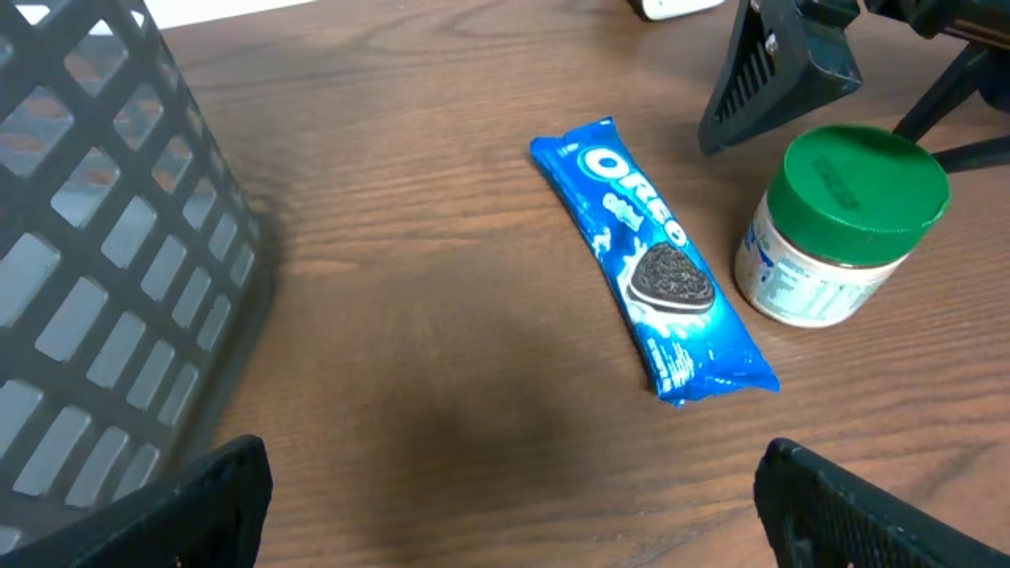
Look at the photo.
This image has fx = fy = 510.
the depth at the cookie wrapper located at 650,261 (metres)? Roughly 0.269 m.
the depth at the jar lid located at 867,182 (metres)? Roughly 0.218 m.
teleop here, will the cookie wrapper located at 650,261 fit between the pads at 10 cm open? yes
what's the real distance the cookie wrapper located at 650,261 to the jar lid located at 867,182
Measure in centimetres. The distance is about 9.9 cm.
